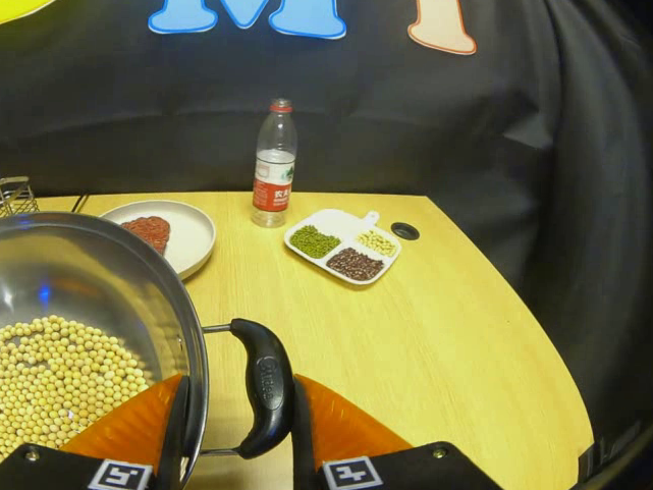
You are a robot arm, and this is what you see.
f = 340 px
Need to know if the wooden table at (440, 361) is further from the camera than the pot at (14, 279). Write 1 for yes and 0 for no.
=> 1
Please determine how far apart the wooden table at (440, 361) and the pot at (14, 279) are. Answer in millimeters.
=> It comes to 445 mm.
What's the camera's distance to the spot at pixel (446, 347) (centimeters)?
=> The spot at pixel (446, 347) sits about 38.6 cm away.
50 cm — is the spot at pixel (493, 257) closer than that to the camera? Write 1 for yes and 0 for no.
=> 0
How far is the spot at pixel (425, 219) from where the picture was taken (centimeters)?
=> The depth is 64.6 cm.
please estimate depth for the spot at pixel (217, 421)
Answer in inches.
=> It's roughly 9.7 in from the lens.
